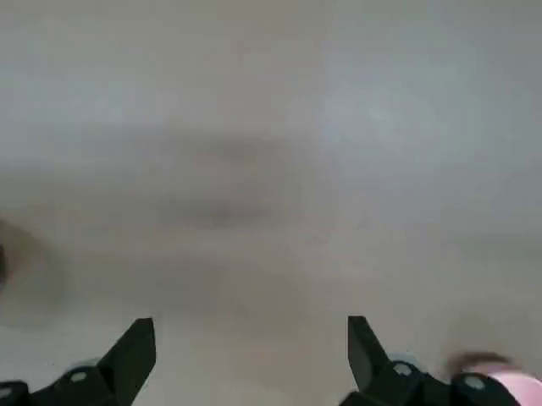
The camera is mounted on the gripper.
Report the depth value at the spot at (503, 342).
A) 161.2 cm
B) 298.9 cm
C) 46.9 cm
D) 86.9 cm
C
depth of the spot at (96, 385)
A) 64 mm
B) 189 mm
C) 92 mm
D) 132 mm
C
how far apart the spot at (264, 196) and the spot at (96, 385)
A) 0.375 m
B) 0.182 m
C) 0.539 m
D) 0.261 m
A
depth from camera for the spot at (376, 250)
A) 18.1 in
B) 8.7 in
A
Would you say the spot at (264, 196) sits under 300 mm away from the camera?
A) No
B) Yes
A
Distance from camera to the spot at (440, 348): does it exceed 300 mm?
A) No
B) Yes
B
